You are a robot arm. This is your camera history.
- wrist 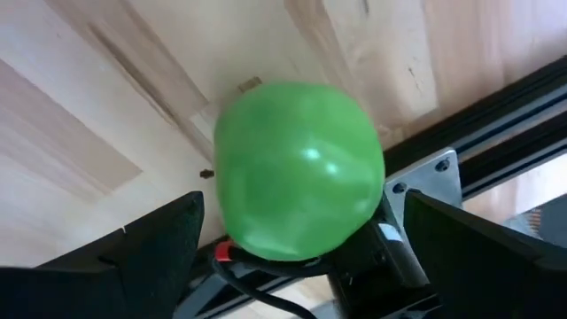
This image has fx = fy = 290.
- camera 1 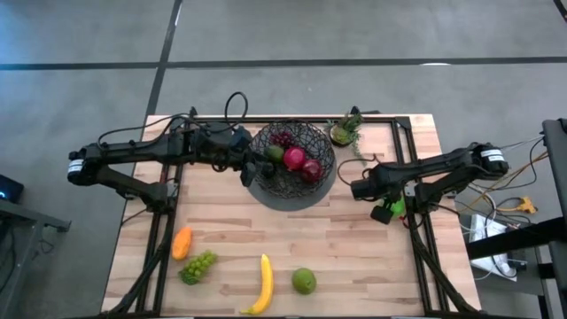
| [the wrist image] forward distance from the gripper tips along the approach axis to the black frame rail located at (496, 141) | 8.5 cm |
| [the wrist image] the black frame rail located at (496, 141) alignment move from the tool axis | 13.0 cm right / 0.0 cm up |
